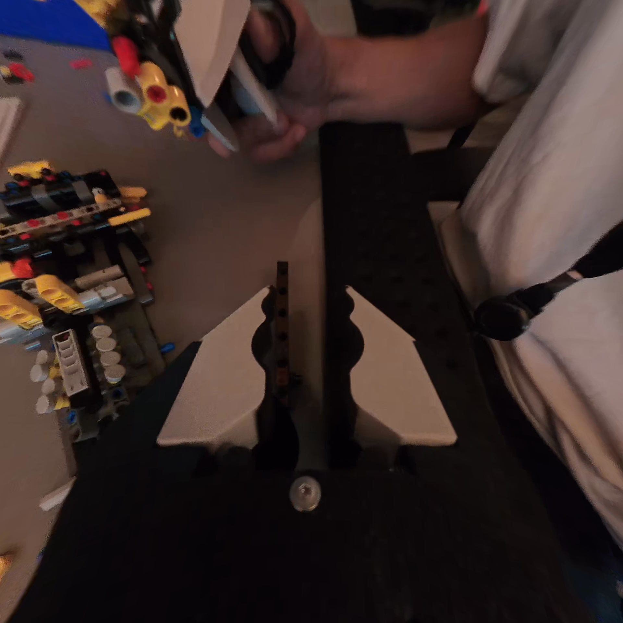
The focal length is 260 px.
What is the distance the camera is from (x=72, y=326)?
129mm

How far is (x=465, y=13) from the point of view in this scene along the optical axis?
2.899 m

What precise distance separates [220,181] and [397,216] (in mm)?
168

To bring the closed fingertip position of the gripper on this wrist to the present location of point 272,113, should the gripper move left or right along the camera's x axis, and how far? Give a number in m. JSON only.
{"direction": "left", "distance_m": 0.021}

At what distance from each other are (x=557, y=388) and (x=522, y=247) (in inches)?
3.98

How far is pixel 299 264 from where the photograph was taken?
21.7cm

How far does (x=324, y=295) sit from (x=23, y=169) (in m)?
0.233

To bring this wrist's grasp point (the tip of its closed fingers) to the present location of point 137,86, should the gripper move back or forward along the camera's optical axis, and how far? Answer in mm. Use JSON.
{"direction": "back", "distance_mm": 74}

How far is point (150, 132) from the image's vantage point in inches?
10.61

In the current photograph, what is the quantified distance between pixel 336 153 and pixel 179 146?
159 millimetres

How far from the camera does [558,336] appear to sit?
0.175 metres

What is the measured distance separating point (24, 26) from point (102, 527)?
1.804 ft

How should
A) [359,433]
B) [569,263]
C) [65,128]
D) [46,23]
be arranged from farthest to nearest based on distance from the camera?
[46,23] → [65,128] → [569,263] → [359,433]

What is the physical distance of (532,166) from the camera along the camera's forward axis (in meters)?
0.179

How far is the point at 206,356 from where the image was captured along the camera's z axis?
86mm

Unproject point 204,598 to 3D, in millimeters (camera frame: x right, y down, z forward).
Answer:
(-16, 42, 38)

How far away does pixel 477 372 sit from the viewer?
16.9cm

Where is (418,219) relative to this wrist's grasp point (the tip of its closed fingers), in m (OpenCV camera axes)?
(0.094, -0.067, 0.078)

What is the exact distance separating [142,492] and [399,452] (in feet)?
0.187

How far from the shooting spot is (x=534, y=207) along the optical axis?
17.8 centimetres

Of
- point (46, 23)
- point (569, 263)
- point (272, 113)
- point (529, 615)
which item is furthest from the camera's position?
point (46, 23)

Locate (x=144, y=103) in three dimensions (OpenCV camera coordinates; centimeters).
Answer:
(-5.2, -6.4, 8.1)

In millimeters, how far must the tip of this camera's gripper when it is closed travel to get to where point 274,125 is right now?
127

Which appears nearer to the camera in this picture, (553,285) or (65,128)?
(553,285)

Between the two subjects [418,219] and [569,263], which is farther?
[418,219]

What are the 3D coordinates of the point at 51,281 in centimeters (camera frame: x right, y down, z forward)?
(-11.3, -1.3, 11.3)

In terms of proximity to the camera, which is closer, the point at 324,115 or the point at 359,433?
the point at 359,433
